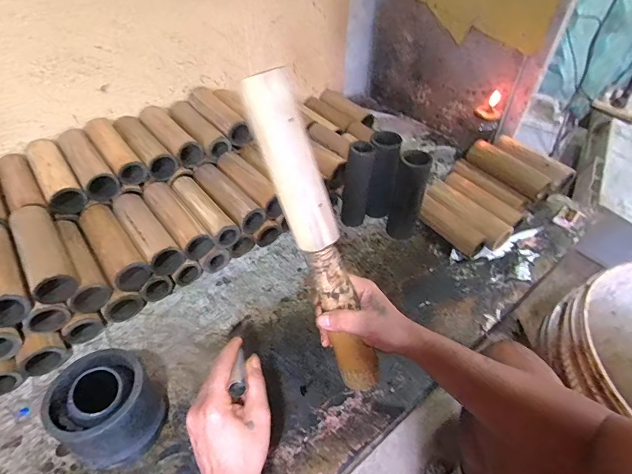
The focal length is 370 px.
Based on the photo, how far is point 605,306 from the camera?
76.3 cm

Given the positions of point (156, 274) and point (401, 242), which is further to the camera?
point (401, 242)

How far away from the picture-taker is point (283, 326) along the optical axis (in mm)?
594

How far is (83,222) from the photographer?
2.051ft

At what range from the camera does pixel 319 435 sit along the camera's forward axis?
0.473m

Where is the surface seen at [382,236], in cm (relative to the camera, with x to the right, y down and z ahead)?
(13.7, -0.1, 75.3)

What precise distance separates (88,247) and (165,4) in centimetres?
48.8

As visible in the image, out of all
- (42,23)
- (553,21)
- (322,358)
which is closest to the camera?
(322,358)

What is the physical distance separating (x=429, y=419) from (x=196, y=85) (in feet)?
3.324

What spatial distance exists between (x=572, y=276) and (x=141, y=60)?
1.348 meters

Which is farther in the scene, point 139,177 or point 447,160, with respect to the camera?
point 447,160

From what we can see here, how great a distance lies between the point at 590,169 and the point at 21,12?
1.357 m

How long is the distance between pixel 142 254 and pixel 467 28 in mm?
833

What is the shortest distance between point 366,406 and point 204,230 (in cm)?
37.4

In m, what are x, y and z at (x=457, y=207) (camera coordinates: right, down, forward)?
(0.287, -0.059, 0.745)

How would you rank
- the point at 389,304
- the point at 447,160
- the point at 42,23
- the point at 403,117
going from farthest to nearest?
the point at 403,117 → the point at 447,160 → the point at 42,23 → the point at 389,304

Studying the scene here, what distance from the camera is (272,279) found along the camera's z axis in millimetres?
663

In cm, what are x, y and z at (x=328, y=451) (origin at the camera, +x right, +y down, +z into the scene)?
(1.5, 26.8, 45.9)

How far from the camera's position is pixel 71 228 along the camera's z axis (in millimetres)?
618

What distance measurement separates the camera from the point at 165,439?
46.8 centimetres

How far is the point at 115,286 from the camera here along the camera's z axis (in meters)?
0.559

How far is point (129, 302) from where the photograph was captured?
1.931ft

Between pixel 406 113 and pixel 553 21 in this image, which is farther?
pixel 406 113
